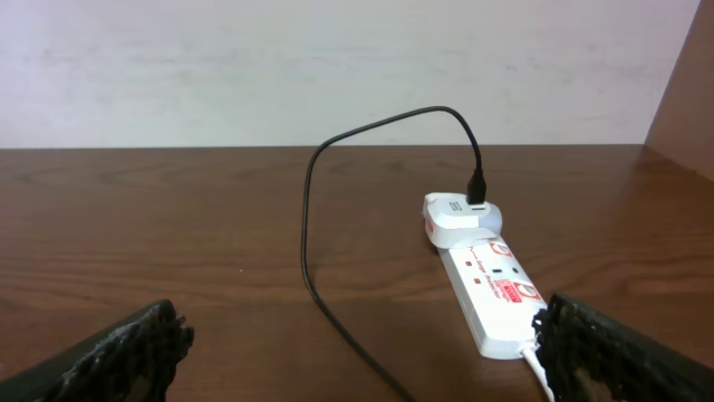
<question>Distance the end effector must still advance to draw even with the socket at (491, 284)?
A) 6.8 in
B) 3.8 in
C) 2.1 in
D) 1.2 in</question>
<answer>A)</answer>
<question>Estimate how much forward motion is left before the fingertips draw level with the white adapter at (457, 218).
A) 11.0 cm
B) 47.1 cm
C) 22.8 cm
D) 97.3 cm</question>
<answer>C)</answer>
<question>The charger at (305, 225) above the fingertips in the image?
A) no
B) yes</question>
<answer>B)</answer>
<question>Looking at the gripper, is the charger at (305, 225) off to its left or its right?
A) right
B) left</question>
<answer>B)</answer>
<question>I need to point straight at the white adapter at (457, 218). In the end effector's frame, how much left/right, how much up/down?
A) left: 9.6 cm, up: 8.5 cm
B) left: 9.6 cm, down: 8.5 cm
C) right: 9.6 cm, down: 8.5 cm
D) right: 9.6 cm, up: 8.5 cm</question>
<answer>C)</answer>
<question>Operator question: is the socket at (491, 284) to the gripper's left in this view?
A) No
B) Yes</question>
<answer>A)</answer>
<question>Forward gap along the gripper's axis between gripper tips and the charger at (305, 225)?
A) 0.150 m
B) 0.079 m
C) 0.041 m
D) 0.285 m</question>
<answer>D)</answer>
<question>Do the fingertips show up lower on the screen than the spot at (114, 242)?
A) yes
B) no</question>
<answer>A)</answer>
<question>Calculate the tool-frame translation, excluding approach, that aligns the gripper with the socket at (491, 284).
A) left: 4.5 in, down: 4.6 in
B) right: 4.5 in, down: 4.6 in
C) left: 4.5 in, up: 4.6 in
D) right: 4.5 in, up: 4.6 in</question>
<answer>B)</answer>
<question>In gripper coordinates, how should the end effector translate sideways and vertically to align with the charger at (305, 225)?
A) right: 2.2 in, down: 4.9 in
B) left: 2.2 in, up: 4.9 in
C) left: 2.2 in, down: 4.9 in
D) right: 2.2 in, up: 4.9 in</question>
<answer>C)</answer>
